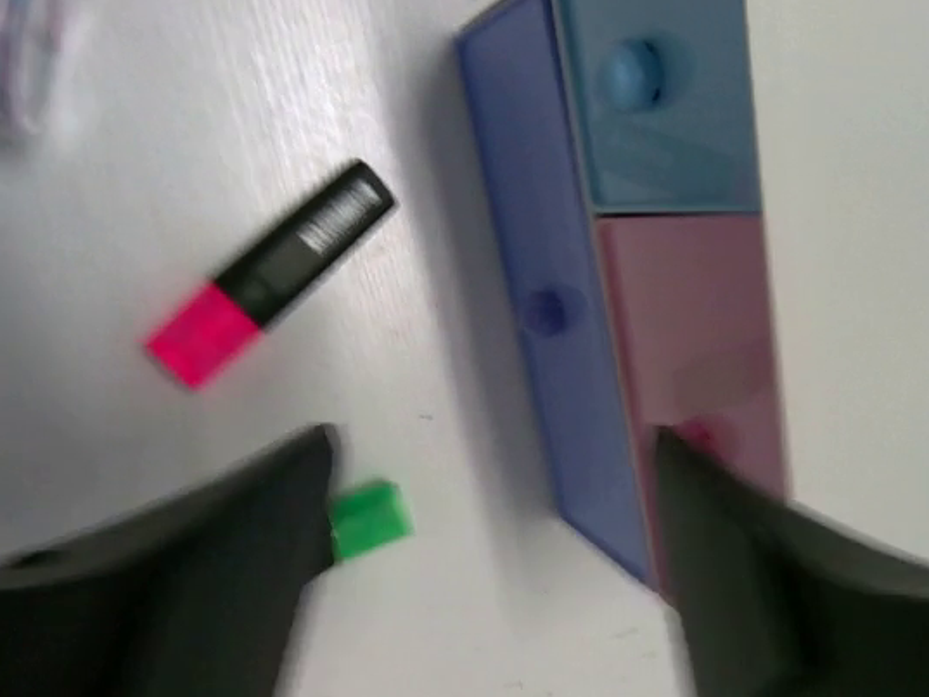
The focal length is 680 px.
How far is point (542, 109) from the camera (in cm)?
23.7
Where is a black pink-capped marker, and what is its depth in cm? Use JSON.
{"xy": [227, 317], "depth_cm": 24.3}
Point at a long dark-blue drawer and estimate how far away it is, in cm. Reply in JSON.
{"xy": [507, 52], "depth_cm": 24.3}
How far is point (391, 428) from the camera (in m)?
0.294
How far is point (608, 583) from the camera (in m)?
0.363
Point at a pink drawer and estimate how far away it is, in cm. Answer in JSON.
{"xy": [684, 277], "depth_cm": 19.6}
